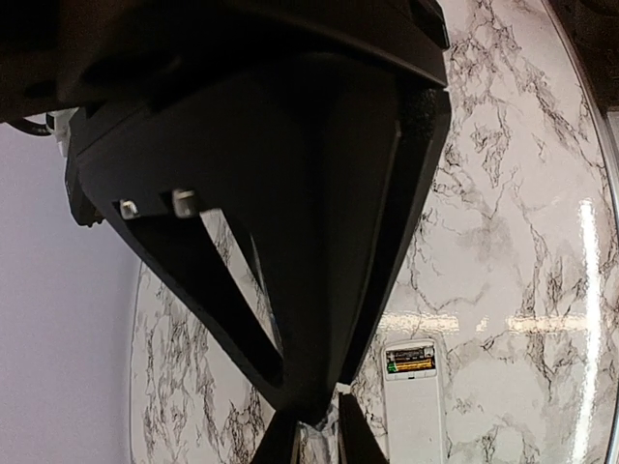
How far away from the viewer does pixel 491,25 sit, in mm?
312 millimetres.

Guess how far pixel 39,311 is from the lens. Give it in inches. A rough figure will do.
16 inches.

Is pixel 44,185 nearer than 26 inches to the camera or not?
Yes.

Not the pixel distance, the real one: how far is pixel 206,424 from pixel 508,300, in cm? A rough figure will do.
41 centimetres.

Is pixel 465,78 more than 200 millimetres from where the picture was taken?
Yes.

